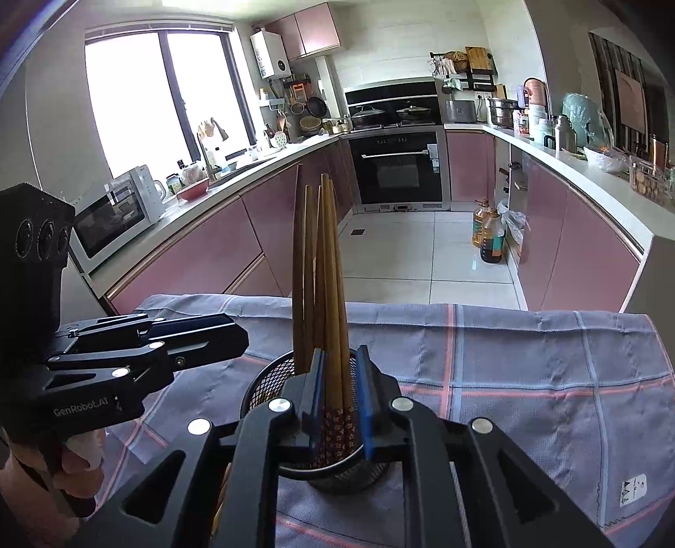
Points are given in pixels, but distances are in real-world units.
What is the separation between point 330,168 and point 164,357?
2158 mm

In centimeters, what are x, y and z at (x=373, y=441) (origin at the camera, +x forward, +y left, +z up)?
(6.1, -1.0, -4.6)

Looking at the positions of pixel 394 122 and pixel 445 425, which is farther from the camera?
pixel 394 122

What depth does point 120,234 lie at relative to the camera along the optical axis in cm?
70.6

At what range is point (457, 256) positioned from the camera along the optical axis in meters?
1.62

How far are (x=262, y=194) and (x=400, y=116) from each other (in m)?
1.55

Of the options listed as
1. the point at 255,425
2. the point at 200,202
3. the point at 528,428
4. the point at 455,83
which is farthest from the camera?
the point at 455,83

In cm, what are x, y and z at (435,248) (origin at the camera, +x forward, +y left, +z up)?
(174.7, -68.9, 18.3)

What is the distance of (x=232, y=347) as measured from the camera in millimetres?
117

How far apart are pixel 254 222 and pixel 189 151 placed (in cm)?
93.3

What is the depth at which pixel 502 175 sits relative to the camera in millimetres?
1454

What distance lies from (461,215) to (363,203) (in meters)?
0.92

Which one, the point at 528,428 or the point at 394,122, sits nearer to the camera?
the point at 528,428

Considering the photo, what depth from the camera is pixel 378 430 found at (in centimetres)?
6.6

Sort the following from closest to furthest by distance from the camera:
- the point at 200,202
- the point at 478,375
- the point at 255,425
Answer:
1. the point at 255,425
2. the point at 478,375
3. the point at 200,202

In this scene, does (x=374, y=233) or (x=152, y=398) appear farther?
(x=374, y=233)

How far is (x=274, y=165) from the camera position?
4.281 feet

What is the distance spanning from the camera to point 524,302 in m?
1.06

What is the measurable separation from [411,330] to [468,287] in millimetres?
1283

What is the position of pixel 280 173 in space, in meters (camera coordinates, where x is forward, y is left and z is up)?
(1.380, 0.319, 0.573)

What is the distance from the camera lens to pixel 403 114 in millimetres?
1927

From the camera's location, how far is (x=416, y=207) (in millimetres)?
2282

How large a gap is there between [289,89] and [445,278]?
236.0 centimetres
